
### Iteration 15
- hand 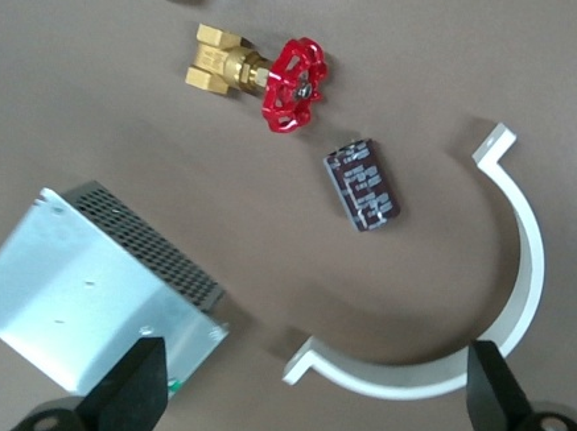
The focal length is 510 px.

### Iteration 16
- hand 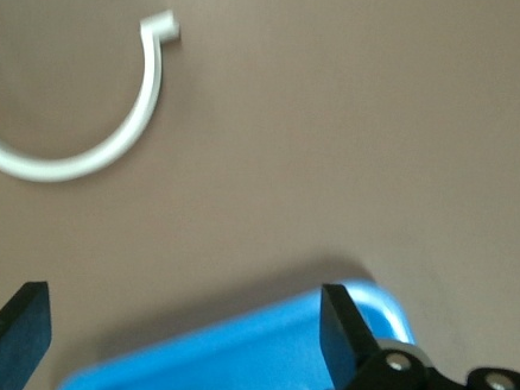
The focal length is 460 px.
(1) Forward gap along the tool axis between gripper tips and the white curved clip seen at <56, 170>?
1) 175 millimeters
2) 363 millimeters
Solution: 1) 175 millimeters
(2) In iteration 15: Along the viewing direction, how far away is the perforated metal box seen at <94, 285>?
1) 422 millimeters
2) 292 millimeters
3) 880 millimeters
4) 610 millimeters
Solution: 2) 292 millimeters
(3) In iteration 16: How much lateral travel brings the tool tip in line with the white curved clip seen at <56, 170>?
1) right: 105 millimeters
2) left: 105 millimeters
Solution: 2) left: 105 millimeters
